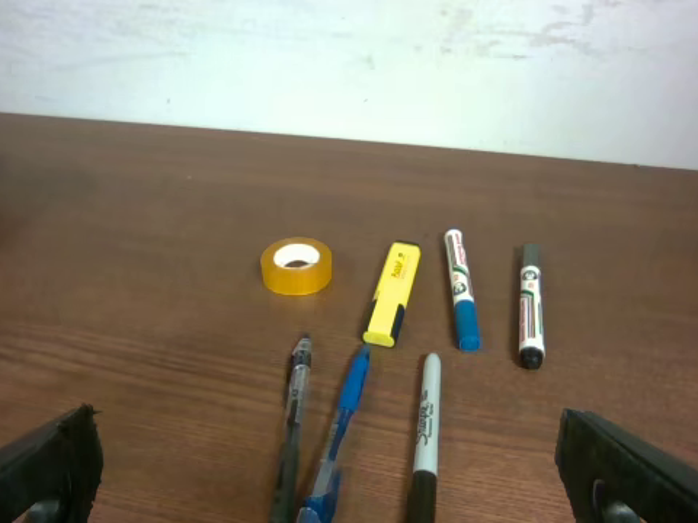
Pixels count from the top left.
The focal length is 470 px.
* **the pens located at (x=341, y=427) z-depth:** 26.9 cm
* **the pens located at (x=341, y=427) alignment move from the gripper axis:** right 0.4 cm, then down 12.8 cm
